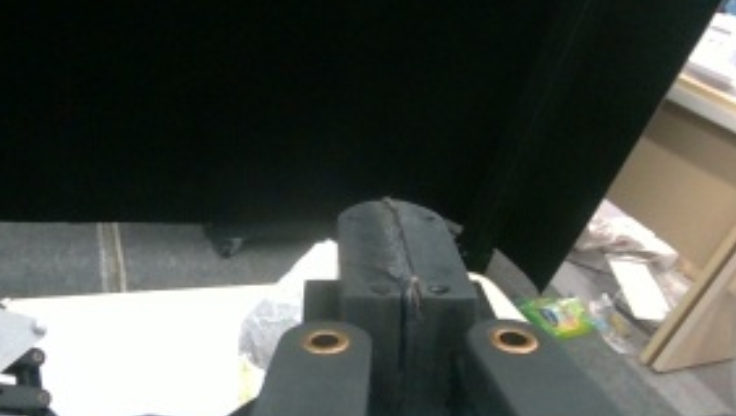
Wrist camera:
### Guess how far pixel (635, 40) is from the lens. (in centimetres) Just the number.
128.9

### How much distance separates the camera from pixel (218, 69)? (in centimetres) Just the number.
109.9

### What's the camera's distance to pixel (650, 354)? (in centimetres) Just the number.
163.9

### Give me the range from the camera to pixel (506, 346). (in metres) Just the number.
0.073

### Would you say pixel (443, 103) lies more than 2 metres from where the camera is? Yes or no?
No

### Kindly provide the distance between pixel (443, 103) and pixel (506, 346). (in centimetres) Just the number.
131.7

